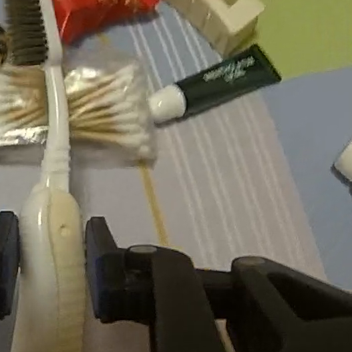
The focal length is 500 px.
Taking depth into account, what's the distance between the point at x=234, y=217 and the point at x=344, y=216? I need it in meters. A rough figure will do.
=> 0.06 m
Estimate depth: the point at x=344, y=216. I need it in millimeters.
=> 250 mm
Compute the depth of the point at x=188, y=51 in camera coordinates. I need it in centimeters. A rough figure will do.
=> 26 cm
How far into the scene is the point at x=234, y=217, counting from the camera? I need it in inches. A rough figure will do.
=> 9 in
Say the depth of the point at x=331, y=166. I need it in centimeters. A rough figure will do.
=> 26 cm
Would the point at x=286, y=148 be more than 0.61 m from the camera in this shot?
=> No
